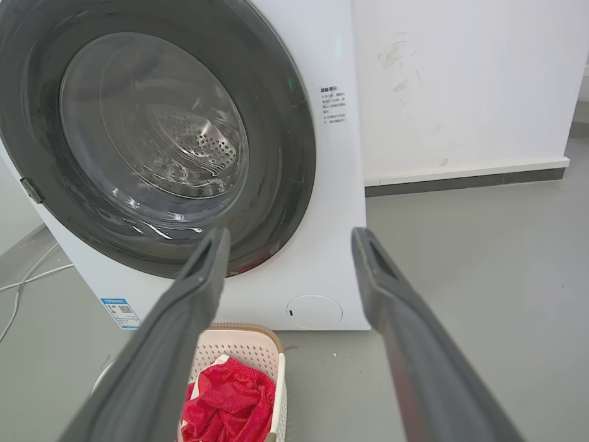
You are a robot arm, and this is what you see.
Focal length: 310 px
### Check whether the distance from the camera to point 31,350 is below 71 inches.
Yes.

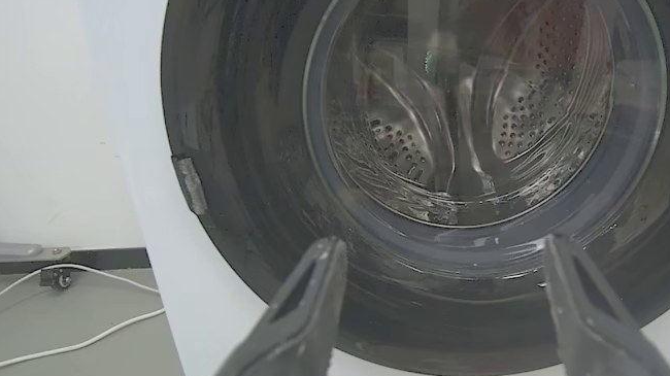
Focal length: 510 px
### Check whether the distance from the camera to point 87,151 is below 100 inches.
Yes.

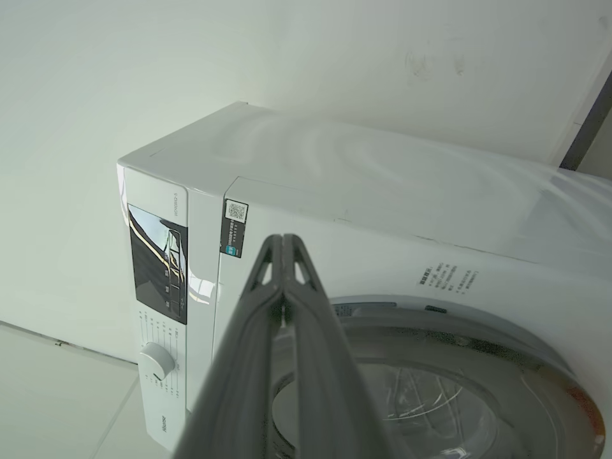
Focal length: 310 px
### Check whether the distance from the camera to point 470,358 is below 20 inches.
Yes.

